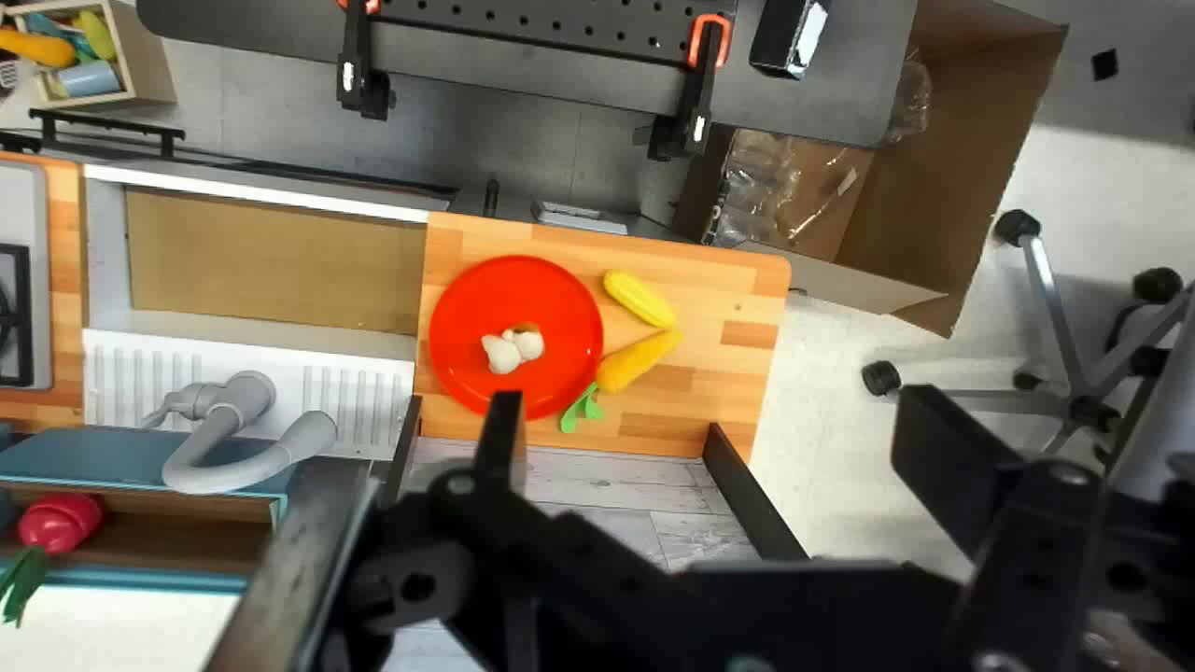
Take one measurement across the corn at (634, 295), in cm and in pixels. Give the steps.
Real size ~ 9.0 cm
Edges: (605, 274), (674, 324)
Size in the image = sqrt((674 - 605)**2 + (324 - 274)**2) = 85 px
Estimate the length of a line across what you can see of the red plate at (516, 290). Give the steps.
Real size ~ 18.4 cm
Edges: (429, 325), (602, 346)
Size in the image = sqrt((602 - 429)**2 + (346 - 325)**2) = 174 px
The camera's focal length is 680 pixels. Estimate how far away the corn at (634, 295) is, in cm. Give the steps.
Distance = focal length * real size / size in the image = 680 * 9.0 / 85 = 72.0 cm
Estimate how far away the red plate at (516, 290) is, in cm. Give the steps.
Distance = focal length * real size / size in the image = 680 * 18.4 / 174 = 71.9 cm
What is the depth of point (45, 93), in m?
1.027
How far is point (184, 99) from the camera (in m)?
1.183
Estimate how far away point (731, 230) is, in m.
1.286
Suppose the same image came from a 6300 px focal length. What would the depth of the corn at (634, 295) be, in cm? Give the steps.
Distance = focal length * real size / size in the image = 6300 * 9.0 / 85 = 667.1 cm
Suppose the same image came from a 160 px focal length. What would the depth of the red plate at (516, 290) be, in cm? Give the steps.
Distance = focal length * real size / size in the image = 160 * 18.4 / 174 = 16.9 cm
